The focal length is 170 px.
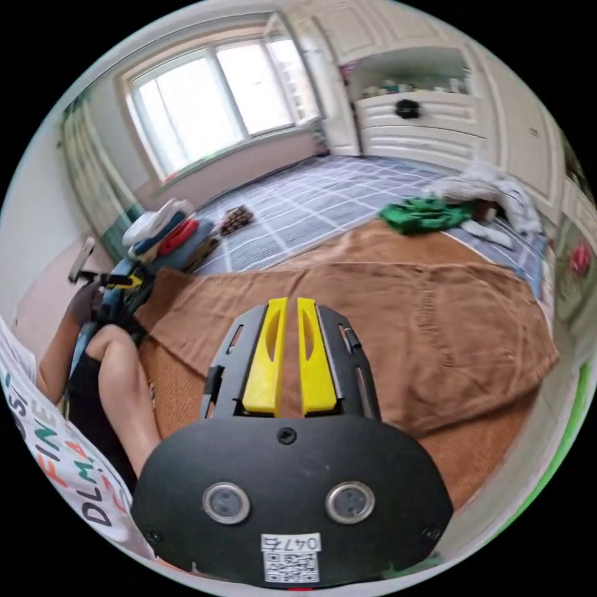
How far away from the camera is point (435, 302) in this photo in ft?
0.92

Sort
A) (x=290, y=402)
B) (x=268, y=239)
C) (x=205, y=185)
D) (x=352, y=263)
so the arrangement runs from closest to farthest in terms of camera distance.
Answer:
(x=290, y=402) → (x=352, y=263) → (x=268, y=239) → (x=205, y=185)

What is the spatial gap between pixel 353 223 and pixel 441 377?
531mm

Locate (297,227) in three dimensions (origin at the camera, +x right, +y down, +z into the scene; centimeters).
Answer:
(-1.0, -28.9, 63.9)

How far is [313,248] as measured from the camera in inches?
20.43

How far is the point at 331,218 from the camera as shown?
622 mm

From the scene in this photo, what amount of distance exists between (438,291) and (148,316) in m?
0.79

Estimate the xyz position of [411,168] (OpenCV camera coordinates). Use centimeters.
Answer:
(80.4, -96.7, 88.1)

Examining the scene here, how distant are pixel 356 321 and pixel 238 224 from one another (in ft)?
2.43

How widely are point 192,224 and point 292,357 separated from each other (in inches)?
25.33

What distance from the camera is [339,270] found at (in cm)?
42.0

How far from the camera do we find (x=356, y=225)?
54.6cm

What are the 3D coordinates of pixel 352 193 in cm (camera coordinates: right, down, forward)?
(26.0, -54.8, 75.5)

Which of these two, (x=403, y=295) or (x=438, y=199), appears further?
(x=438, y=199)

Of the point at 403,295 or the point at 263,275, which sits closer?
the point at 403,295

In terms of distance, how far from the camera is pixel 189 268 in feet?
2.04

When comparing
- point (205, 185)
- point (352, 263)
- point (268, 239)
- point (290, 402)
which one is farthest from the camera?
point (205, 185)

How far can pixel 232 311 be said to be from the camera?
1.321 ft

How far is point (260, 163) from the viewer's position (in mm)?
1481

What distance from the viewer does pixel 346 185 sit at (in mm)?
851

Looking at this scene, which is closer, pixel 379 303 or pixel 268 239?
pixel 379 303

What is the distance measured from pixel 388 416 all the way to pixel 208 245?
826 mm

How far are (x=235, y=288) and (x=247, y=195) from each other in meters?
1.19
